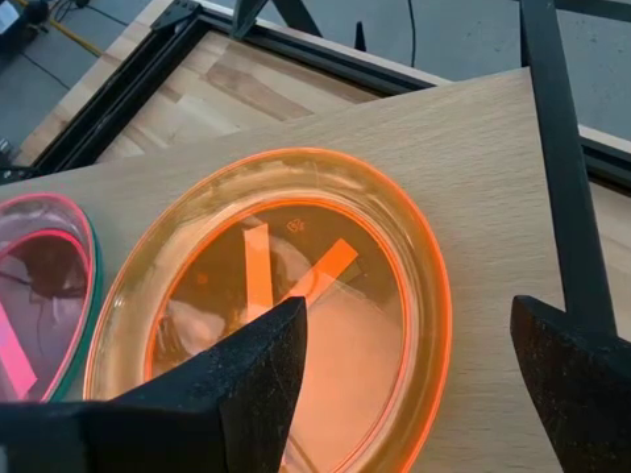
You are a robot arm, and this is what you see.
**Where's the orange plate near (x=295, y=224) relative to the claw, left or right?**
Left.

**Forward gap along the approach axis between gripper tips and the orange plate near (x=295, y=224)?**
~8.8 centimeters.

